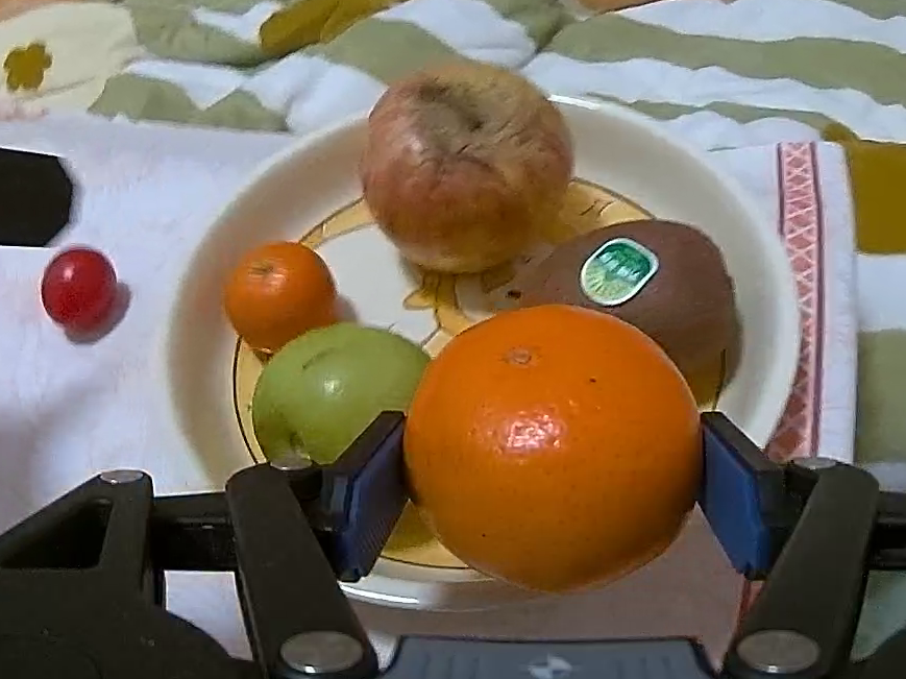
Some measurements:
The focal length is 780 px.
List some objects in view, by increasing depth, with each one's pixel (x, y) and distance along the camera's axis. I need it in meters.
1. green apple: [318, 392], 0.187 m
2. brown avocado: [668, 281], 0.216 m
3. red yellow apple: [464, 165], 0.233 m
4. red round fruit: [79, 286], 0.258 m
5. white plate: [628, 167], 0.291 m

